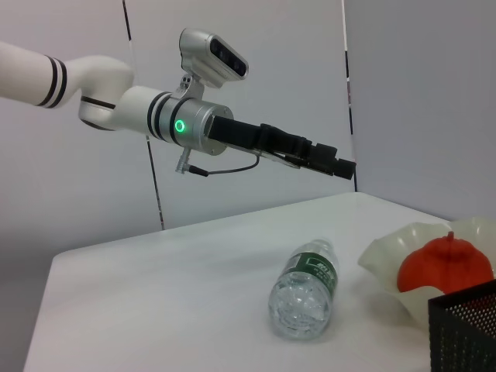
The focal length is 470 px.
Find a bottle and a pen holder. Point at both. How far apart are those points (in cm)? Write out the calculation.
Bottle: at (304, 291), depth ≈ 43.9 cm
Pen holder: at (465, 330), depth ≈ 24.8 cm
Gap across the image ≈ 6.7 cm
Depth gap = 43.9 - 24.8 = 19.1 cm
Straight-line distance = √(gap across the image² + depth gap²) = √(6.7² + 19.1²) = 20.2 cm
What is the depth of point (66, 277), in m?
0.692
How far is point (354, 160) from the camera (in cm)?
97.0
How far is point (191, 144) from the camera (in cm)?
50.5
